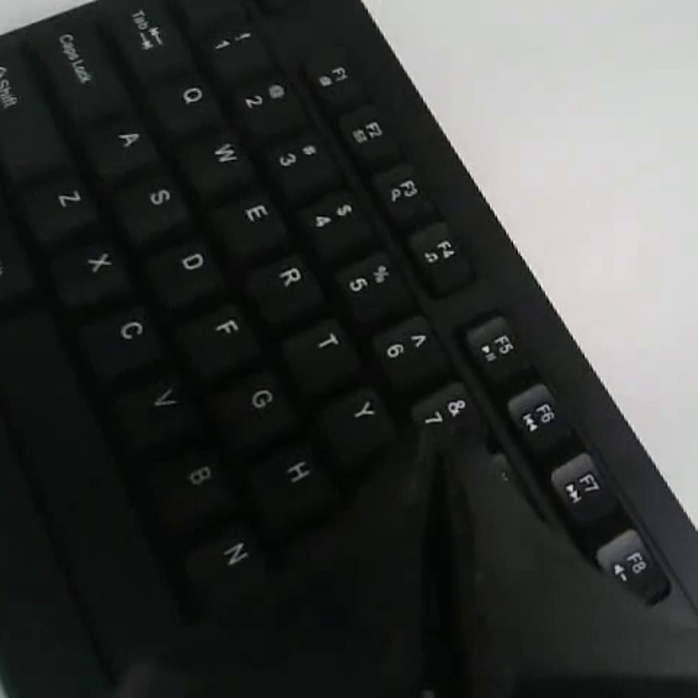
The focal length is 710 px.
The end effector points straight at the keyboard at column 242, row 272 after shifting 0.045 metres left and 0.024 metres up.
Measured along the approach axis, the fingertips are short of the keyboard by 0.065 metres.
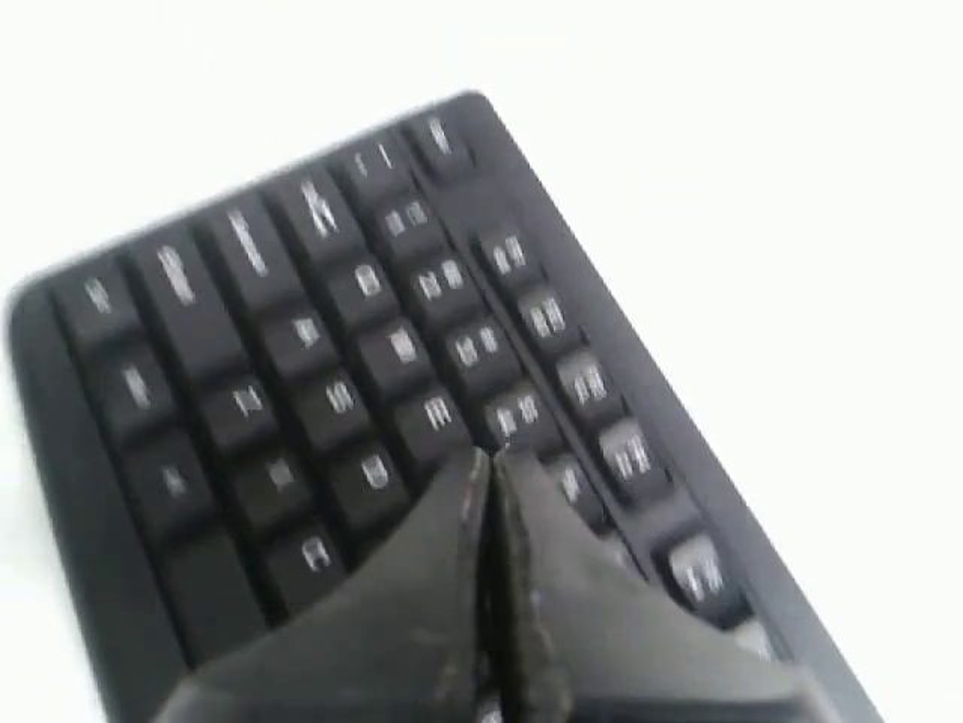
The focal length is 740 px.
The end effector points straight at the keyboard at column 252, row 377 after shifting 0.055 metres left and 0.002 metres up.
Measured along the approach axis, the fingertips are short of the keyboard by 0.060 metres.
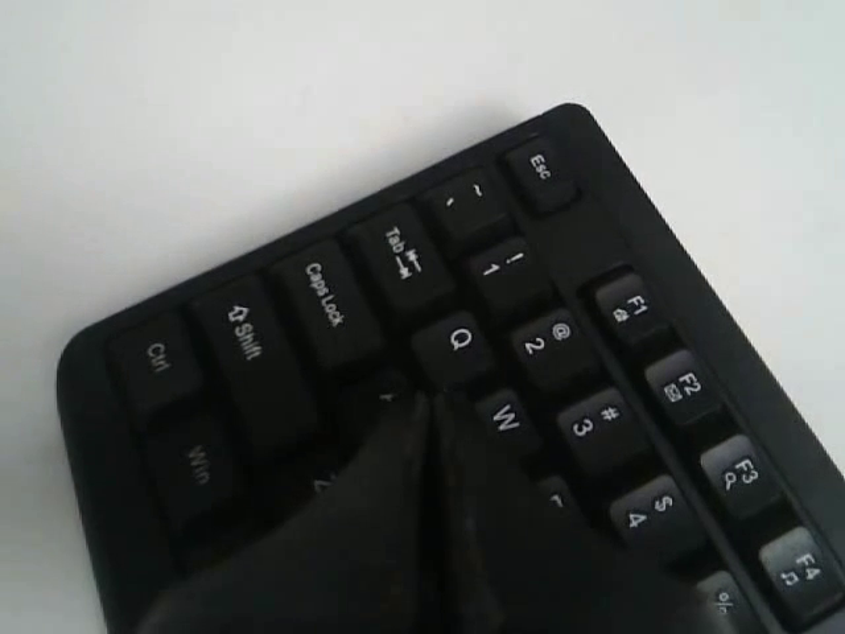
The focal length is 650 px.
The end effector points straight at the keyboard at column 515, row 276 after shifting 0.019 metres right and 0.027 metres up.
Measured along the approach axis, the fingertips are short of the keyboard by 0.033 metres.
